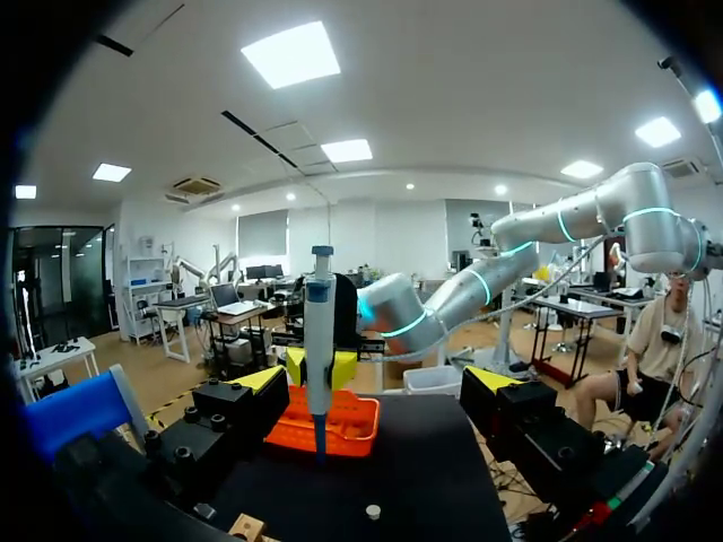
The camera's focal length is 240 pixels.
Query: how far away is pixel [226, 297] from the camera in this shot
Answer in m.
Result: 2.03 m
Query: Please compare pixel [490, 158] and pixel [397, 194] and say which is nearer to the camera.
Result: Pixel [490, 158]
Query: From where this photo was taken, how far away is pixel [432, 220] in m?
Result: 5.11 m
Query: What's the distance between pixel [226, 297] and pixel [397, 194] in m?
Result: 3.90 m
Query: From the camera, how far is pixel [394, 482] in m?
Result: 0.32 m
Query: Could you check which is nearer to the camera, pixel [350, 298] or pixel [534, 198]?
Result: Pixel [350, 298]
Query: how far between pixel [534, 198] and pixel [350, 298]
Answer in m.
Result: 5.70 m
